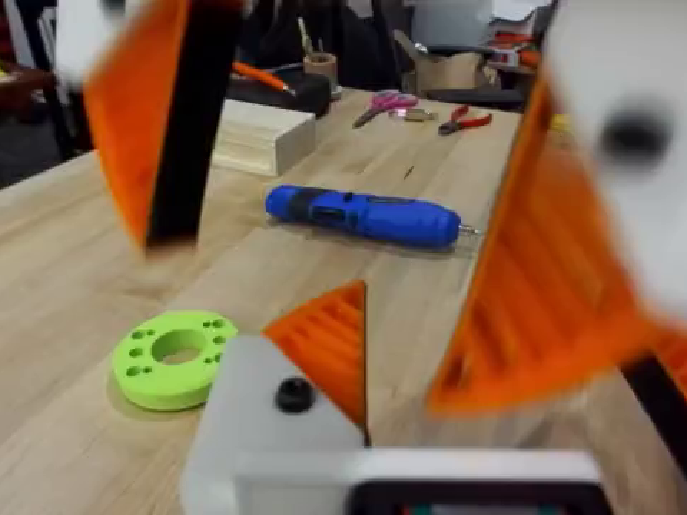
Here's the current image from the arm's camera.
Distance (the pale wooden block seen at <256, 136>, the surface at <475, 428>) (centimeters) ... 46.2
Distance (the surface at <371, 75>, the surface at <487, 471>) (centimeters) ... 168.3
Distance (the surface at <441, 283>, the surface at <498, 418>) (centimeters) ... 15.7
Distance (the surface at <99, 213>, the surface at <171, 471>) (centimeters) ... 35.9
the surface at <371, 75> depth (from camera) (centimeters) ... 165.0
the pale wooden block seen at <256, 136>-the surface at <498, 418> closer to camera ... surface at <498, 418>
